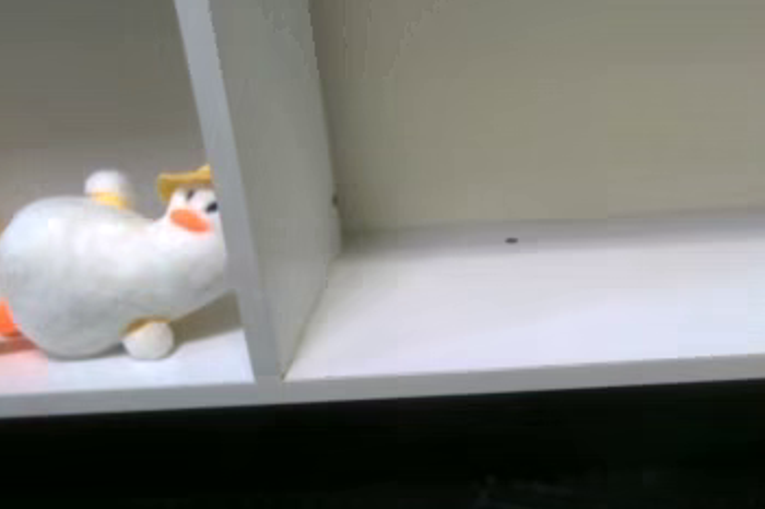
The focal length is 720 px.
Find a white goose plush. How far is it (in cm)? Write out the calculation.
Position in the image: (106, 274)
Opposite edges: (56, 198), (66, 357)
Size in pixels = sqrt((66 - 56)**2 + (357 - 198)**2) = 159 px
Actual size ~ 7.4 cm
Distance = focal length * actual size / size in pixels = 720 * 7.4 / 159 = 33.5 cm
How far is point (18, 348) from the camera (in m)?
0.36
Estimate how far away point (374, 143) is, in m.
0.46
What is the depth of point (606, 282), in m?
0.39
